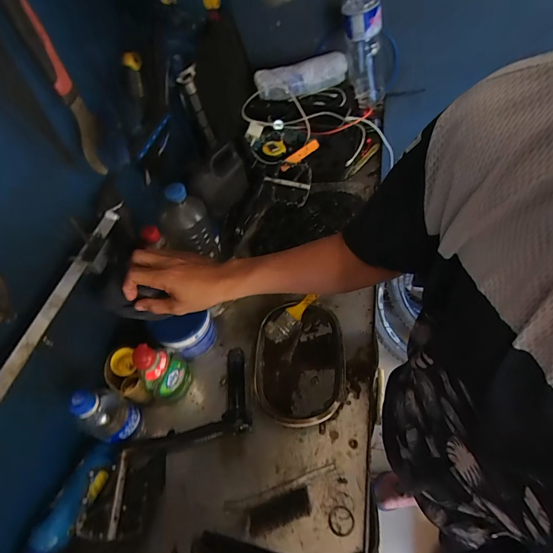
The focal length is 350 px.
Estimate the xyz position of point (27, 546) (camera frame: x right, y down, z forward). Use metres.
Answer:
(-0.298, 0.324, 0.430)

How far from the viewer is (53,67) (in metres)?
0.428

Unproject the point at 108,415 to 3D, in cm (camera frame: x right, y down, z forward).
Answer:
(-24.0, 19.8, 50.9)

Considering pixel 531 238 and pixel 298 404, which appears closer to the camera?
pixel 531 238

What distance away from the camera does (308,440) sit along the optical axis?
547 millimetres

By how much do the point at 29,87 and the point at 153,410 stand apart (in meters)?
0.499

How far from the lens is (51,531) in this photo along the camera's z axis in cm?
45.1

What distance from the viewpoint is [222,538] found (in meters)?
0.500

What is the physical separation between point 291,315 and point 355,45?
27.34 inches

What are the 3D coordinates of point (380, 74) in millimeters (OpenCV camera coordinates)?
(279, -545, 942)

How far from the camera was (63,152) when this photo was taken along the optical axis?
0.466 meters

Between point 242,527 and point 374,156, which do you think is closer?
point 242,527

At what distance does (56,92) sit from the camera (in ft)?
1.435

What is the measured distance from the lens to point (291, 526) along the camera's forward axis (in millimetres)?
493

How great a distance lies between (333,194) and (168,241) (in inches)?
16.49

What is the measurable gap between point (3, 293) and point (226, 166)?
451mm

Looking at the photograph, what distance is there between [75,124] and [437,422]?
596 millimetres

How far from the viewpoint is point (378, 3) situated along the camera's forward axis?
2.573ft

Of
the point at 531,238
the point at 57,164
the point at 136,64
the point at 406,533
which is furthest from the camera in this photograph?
the point at 406,533

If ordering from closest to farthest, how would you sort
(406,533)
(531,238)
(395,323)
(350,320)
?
(531,238), (350,320), (406,533), (395,323)

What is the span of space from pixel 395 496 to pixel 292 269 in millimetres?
1016

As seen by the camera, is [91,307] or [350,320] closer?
[91,307]

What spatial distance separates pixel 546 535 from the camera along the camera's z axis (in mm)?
291
